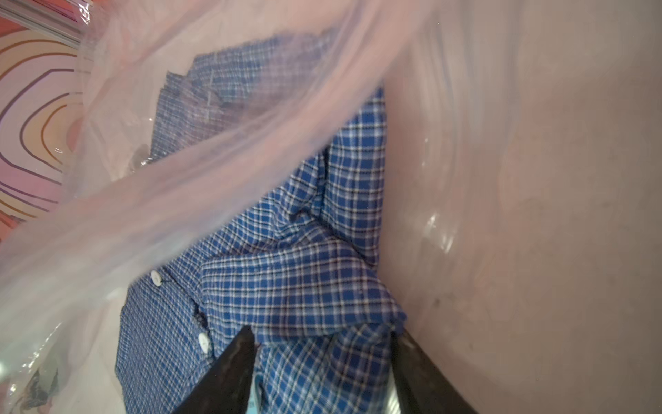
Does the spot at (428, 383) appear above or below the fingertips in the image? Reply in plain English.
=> In the image, the spot at (428, 383) is below the fingertips.
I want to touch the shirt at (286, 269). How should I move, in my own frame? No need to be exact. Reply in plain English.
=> The fingertips need to go 19 millimetres to the left, 12 millimetres up and 25 millimetres forward.
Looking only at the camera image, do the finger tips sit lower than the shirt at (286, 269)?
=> Yes.
